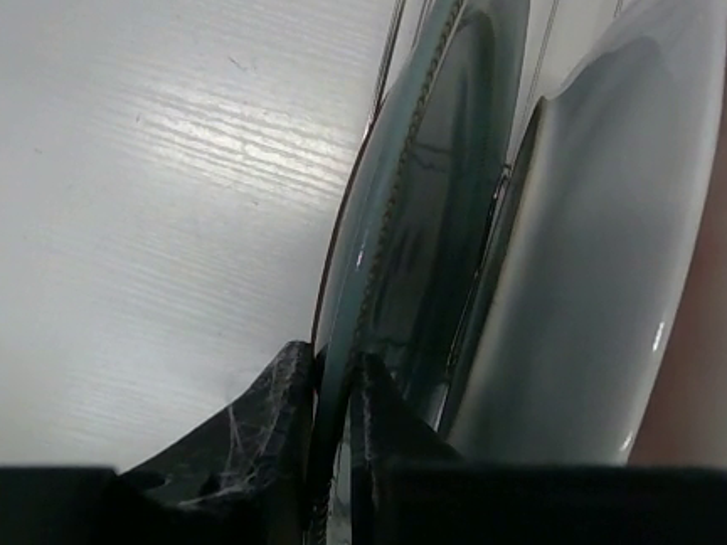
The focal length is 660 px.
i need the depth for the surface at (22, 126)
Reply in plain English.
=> Relative to the camera, the surface at (22, 126) sits at a depth of 32.1 centimeters.
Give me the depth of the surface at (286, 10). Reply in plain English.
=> Looking through the camera, the surface at (286, 10) is about 32.1 centimeters away.
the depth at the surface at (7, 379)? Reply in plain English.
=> The surface at (7, 379) sits 33.2 centimeters from the camera.
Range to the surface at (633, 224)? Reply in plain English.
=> The depth of the surface at (633, 224) is 12.6 centimeters.
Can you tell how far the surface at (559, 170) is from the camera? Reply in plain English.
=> The surface at (559, 170) lies at roughly 15.7 centimeters from the camera.
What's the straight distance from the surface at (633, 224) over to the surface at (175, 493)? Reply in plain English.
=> The vector from the surface at (633, 224) to the surface at (175, 493) has a length of 9.8 centimeters.
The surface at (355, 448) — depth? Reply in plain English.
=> The surface at (355, 448) has a depth from the camera of 8.7 centimeters.
